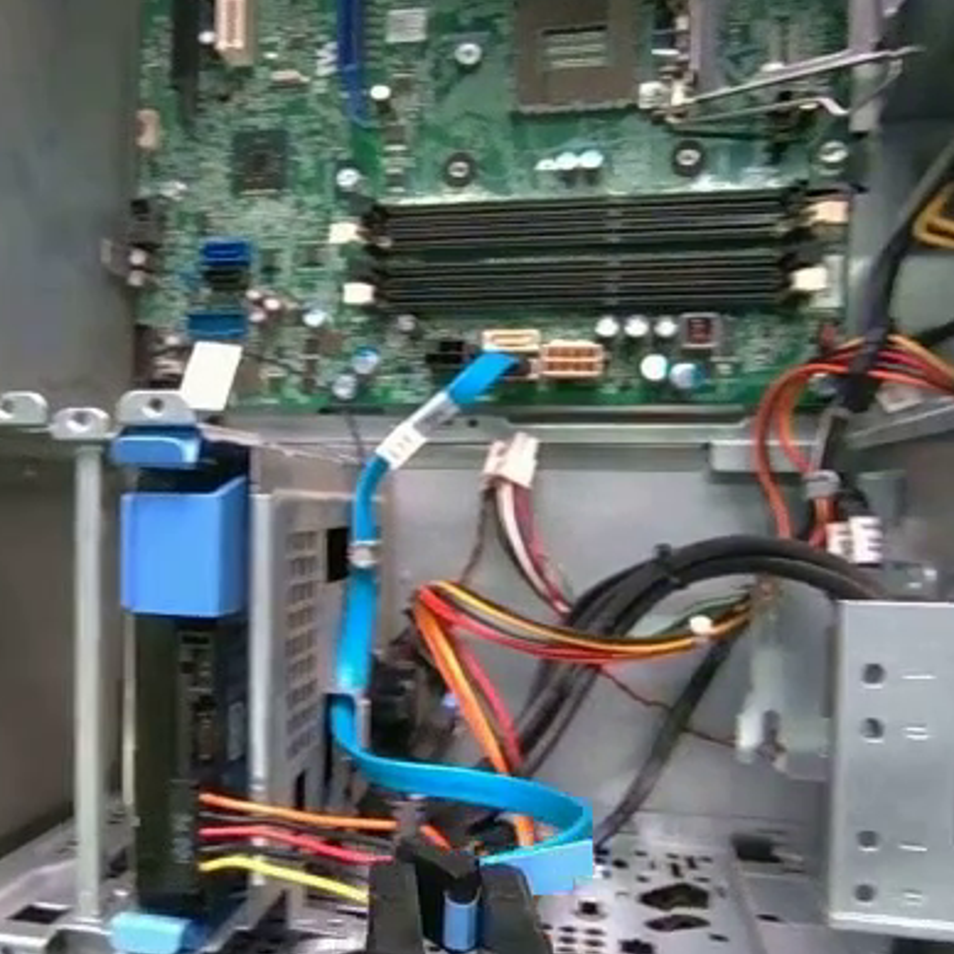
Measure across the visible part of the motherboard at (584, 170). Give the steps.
Real size ~ 24.3 cm
Opposite edges: (143, 170), (844, 170)
Apparent size = 844 - 143 = 701 px
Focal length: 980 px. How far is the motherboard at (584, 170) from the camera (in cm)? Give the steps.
Distance = focal length * real size / apparent size = 980 * 24.3 / 701 = 34.0 cm
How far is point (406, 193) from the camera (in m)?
0.339
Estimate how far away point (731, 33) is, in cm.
31.3
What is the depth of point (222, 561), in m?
0.210
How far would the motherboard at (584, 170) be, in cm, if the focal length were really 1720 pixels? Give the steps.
Distance = focal length * real size / apparent size = 1720 * 24.3 / 701 = 59.6 cm
